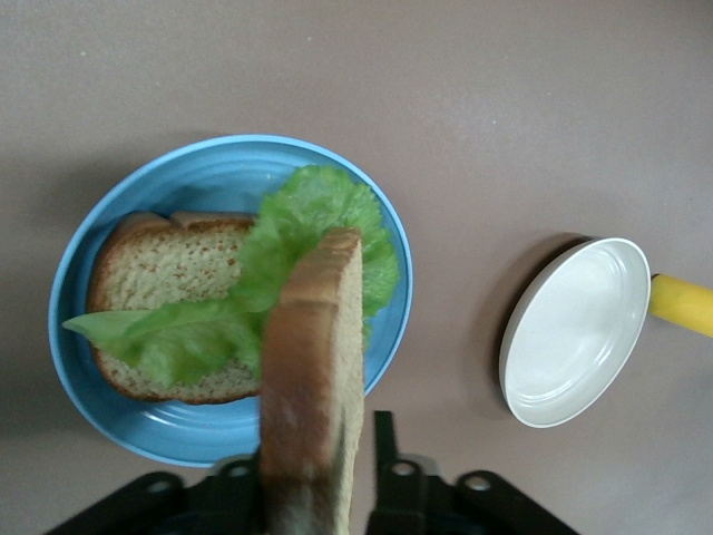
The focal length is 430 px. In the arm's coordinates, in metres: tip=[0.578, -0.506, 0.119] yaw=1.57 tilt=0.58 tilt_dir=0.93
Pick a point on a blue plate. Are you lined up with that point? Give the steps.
Blue plate: pixel (222, 167)
Where the gripper would land: (333, 435)
Error right in the picture ≈ -0.006 m
Error up in the picture ≈ 0.085 m
Picture right, in the arm's axes = (cos(yaw), sin(yaw)) = (cos(1.57), sin(1.57)) = (0.001, 1.000)
Picture up, in the arm's axes = (-sin(yaw), cos(yaw)) = (-1.000, 0.001)
Move = error right × picture right + error up × picture up = -0.006 × (0.001, 1.000) + 0.085 × (-1.000, 0.001) = (-0.085, -0.006) m
Target = tip + move = (0.578, -0.506) + (-0.085, -0.006) = (0.493, -0.512) m
Distance to move = √((-0.085)² + (-0.006)²) = 0.085 m
Lined up (within 0.02 m)? 0.085 ≥ 0.02, so no
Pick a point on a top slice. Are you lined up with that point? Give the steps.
Top slice: pixel (314, 369)
Where the gripper would land: (333, 435)
Error right in the picture ≈ -0.022 m
Error up in the picture ≈ 0.068 m
Picture right, in the arm's axes = (cos(yaw), sin(yaw)) = (cos(1.57), sin(1.57)) = (0.001, 1.000)
Picture up, in the arm's axes = (-sin(yaw), cos(yaw)) = (-1.000, 0.001)
Move = error right × picture right + error up × picture up = -0.022 × (0.001, 1.000) + 0.068 × (-1.000, 0.001) = (-0.068, -0.022) m
Target = tip + move = (0.578, -0.506) + (-0.068, -0.022) = (0.510, -0.528) m
Distance to move = √((-0.068)² + (-0.022)²) = 0.071 m
Lined up (within 0.02 m)? 0.071 ≥ 0.02, so no
